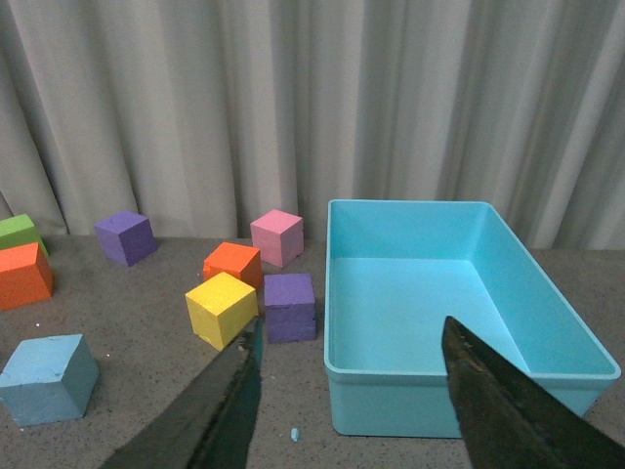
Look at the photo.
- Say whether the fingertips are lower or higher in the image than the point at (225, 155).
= lower
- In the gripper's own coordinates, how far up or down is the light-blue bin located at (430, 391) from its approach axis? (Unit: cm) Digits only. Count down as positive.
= 19.7
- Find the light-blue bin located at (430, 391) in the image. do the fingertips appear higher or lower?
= higher
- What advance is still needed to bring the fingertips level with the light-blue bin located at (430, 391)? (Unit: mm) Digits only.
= 137
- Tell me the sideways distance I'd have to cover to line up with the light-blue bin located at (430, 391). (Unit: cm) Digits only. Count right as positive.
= 8.7
